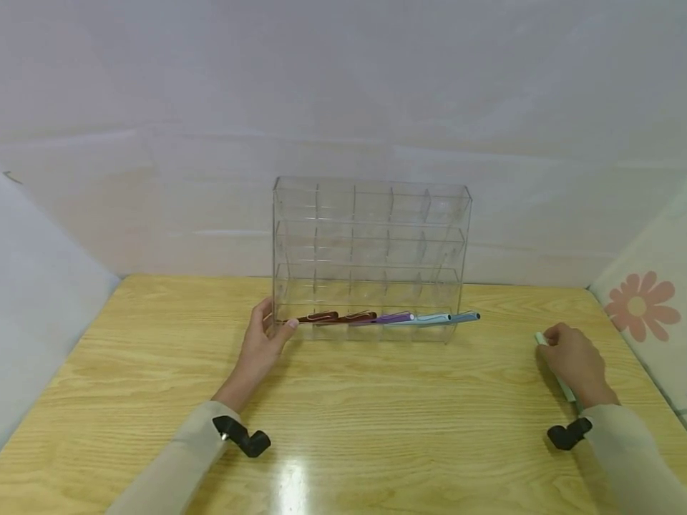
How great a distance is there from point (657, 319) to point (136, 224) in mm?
912

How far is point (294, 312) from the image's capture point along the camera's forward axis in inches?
25.43

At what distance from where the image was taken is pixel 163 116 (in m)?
0.458

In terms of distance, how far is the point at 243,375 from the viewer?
0.481 metres

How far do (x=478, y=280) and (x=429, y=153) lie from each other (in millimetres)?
334

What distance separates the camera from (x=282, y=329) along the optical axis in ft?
1.760

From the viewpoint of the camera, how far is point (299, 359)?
575 millimetres

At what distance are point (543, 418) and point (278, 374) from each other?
1.396 feet

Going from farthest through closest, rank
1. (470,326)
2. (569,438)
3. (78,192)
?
(470,326)
(78,192)
(569,438)

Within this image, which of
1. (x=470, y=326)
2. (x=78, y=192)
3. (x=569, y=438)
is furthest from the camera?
(x=470, y=326)

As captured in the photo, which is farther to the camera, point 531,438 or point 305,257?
point 305,257

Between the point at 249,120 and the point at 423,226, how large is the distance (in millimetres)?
334

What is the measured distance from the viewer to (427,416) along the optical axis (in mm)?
510

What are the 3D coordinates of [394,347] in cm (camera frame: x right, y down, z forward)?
(9.1, 17.7, 59.8)

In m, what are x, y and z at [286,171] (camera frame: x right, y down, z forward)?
(-0.087, -0.146, 0.526)

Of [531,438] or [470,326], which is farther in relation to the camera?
[470,326]

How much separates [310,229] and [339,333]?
0.210 meters

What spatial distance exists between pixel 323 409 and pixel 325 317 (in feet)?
0.504

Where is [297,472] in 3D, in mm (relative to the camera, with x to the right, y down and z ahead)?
(-60, 312, 452)

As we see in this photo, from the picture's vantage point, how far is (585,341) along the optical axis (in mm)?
516

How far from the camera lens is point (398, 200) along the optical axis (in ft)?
1.827

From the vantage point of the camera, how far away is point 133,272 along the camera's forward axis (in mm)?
690
